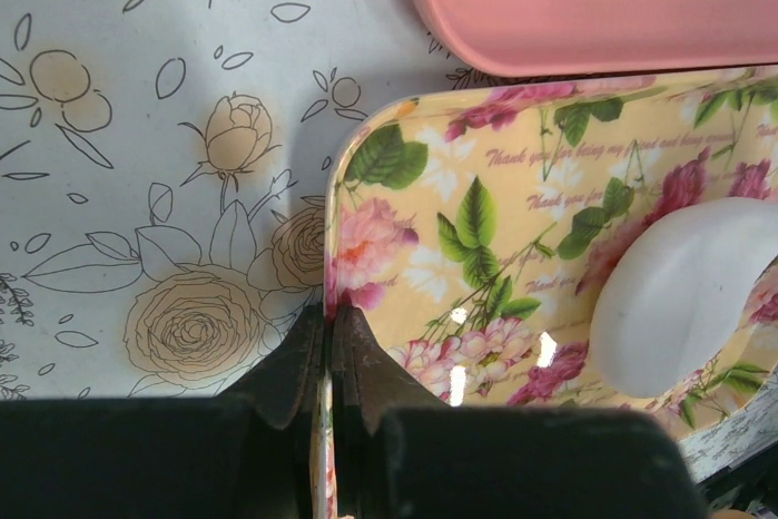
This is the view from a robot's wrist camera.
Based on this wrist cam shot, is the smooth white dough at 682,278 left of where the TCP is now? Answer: no
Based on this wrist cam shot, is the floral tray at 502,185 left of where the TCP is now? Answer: no
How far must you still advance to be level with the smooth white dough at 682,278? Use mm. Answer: around 30 millimeters
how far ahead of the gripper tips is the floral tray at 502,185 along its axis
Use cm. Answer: around 3.5 centimeters
